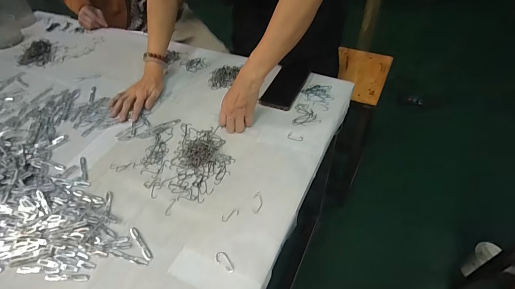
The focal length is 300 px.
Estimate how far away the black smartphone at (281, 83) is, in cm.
76.1
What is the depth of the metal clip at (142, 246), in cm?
50.5
